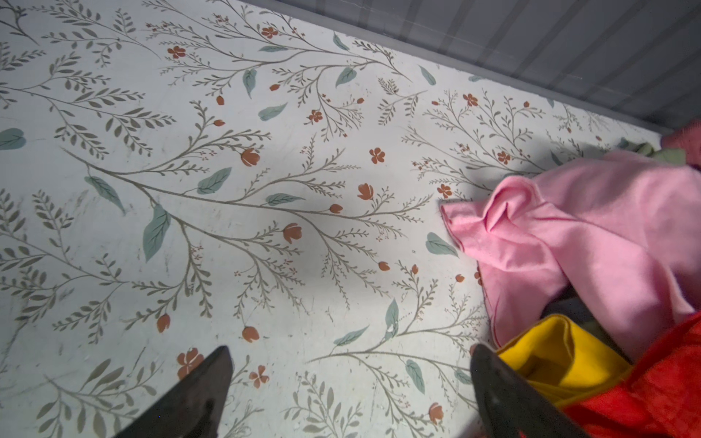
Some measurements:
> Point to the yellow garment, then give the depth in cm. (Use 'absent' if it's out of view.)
(550,360), 17.9 cm
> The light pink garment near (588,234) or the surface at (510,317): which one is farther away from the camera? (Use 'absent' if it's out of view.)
surface at (510,317)
